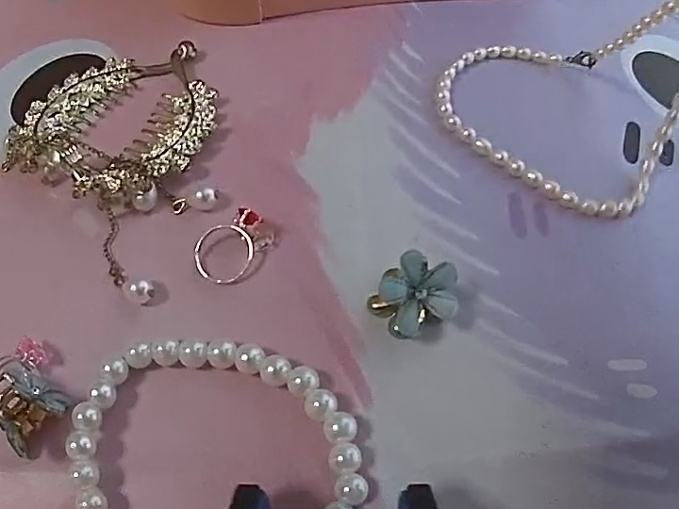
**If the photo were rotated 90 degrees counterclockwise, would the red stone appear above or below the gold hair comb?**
above

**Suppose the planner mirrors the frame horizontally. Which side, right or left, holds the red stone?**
right

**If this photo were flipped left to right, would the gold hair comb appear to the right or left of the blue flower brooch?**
right

